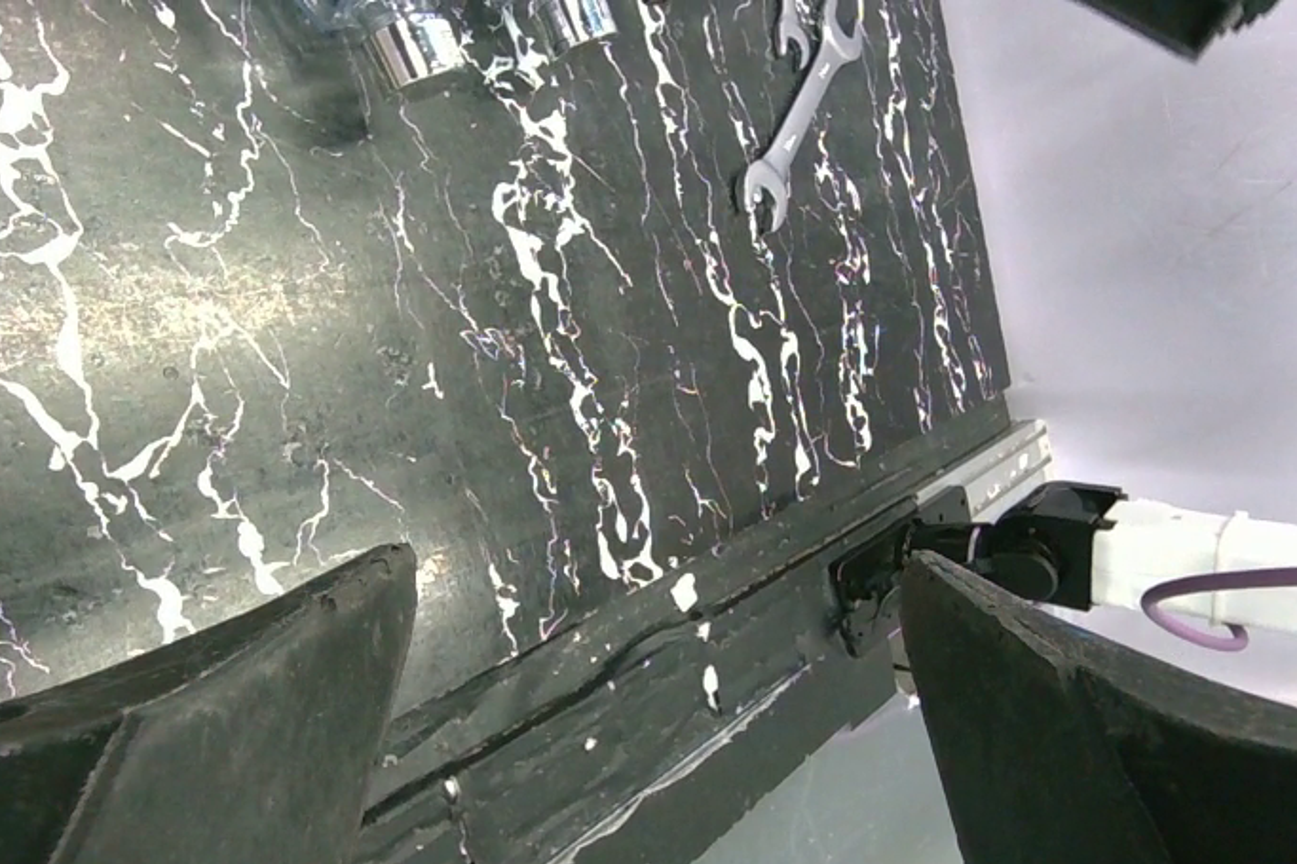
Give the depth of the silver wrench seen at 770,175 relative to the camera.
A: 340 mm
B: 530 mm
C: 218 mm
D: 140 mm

B

